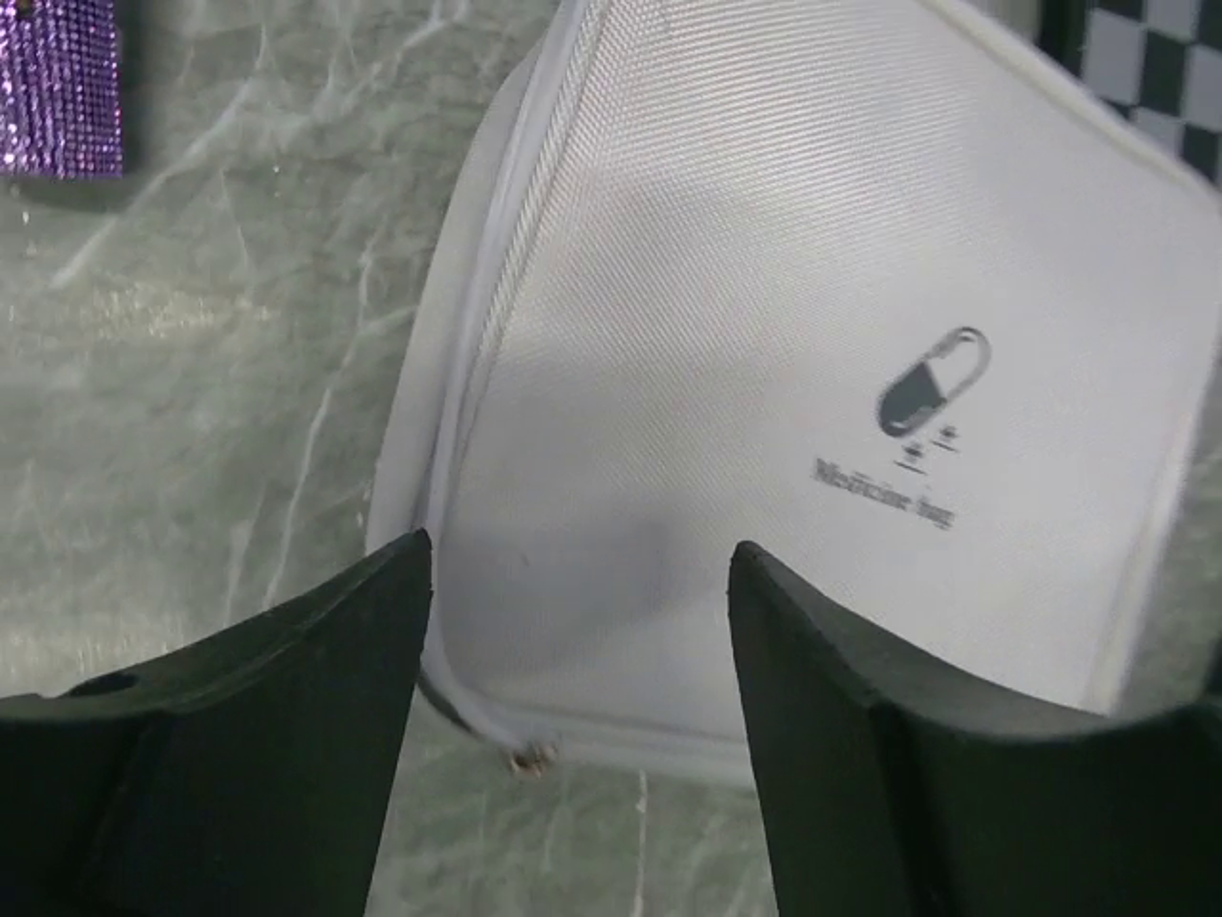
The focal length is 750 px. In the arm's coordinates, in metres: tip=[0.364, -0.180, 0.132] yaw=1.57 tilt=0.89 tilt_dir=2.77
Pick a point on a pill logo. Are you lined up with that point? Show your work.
Pill logo: pixel (951, 363)
Spot straight below the gripper: (534, 530)
Error right in the picture: about 0.122 m
Error up in the picture: about 0.042 m
Picture right, in the arm's axes = (cos(yaw), sin(yaw)) = (cos(1.57), sin(1.57)) = (0.001, 1.000)
Picture up, in the arm's axes = (-sin(yaw), cos(yaw)) = (-1.000, 0.001)
Move = error right * picture right + error up * picture up = 0.122 * (0.001, 1.000) + 0.042 * (-1.000, 0.001) = (-0.042, 0.122) m
New position = tip + move = (0.364, -0.180) + (-0.042, 0.122) = (0.322, -0.058) m
Distance to move = sqrt((-0.042)^2 + 0.122^2) = 0.129 m
Lined up (within 0.02 m)? 0.129 >= 0.02, so no
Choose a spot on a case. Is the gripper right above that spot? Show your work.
Case: pixel (821, 281)
Spot straight below the gripper: (534, 530)
Error right in the picture: about 0.075 m
Error up in the picture: about 0.062 m
Picture right, in the arm's axes = (cos(yaw), sin(yaw)) = (cos(1.57), sin(1.57)) = (0.001, 1.000)
Picture up, in the arm's axes = (-sin(yaw), cos(yaw)) = (-1.000, 0.001)
Move = error right * picture right + error up * picture up = 0.075 * (0.001, 1.000) + 0.062 * (-1.000, 0.001) = (-0.062, 0.075) m
New position = tip + move = (0.364, -0.180) + (-0.062, 0.075) = (0.302, -0.105) m
Distance to move = sqrt((-0.062)^2 + 0.075^2) = 0.097 m
Lined up (within 0.02 m)? 0.097 >= 0.02, so no
